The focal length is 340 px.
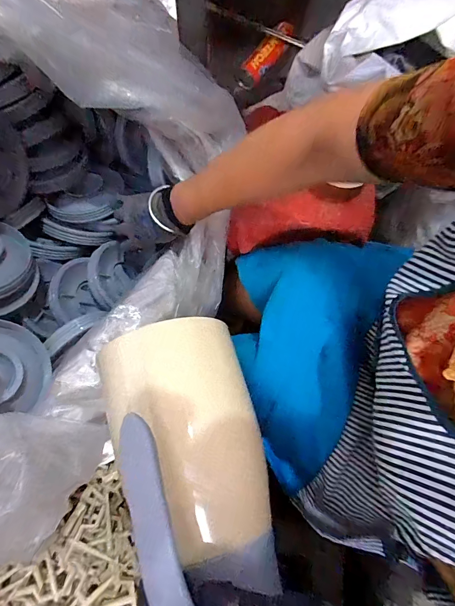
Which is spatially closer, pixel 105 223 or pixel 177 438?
pixel 177 438

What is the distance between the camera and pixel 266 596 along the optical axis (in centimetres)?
24.0

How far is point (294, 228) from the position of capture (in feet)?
1.734

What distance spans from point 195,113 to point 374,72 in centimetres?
27.6

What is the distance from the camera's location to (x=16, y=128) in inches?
20.04

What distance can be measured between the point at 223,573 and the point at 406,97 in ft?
1.196

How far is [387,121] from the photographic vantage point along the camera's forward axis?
10.69 inches

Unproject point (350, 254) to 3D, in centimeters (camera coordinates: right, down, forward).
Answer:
(15.1, -6.0, 43.4)

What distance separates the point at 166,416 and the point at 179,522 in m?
0.075

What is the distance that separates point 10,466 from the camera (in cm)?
31.7

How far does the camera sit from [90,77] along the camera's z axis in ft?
1.287

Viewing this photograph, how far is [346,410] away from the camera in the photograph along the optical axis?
40.3 centimetres

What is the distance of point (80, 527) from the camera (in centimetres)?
41.4

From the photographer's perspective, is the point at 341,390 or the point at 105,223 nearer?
the point at 341,390

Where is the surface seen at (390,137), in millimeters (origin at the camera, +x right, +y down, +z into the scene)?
(126, -128, 271)

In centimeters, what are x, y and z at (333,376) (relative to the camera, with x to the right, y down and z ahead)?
(12.1, 8.4, 40.9)

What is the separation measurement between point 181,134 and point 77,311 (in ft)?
1.060

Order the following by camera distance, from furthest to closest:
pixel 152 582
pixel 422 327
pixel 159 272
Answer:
pixel 159 272 > pixel 422 327 > pixel 152 582

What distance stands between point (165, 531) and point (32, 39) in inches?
18.66

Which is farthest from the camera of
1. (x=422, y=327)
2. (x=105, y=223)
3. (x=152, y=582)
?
(x=105, y=223)

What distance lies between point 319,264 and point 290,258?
0.122 feet

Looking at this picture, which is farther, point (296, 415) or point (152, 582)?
point (296, 415)

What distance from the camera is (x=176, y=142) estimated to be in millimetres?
495
